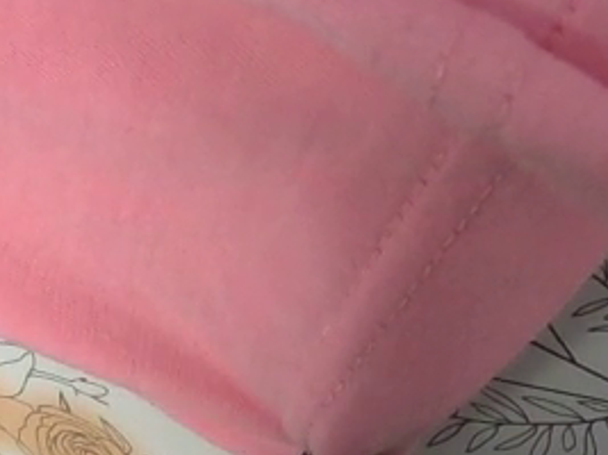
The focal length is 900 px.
Pixel <206, 62> has a depth from the camera of 114 mm.
Pixel <470, 356> lies at a distance from pixel <80, 42> of about 65 mm.
The front-to-back separation from pixel <595, 269> back to pixel <292, 431> is 29 mm.
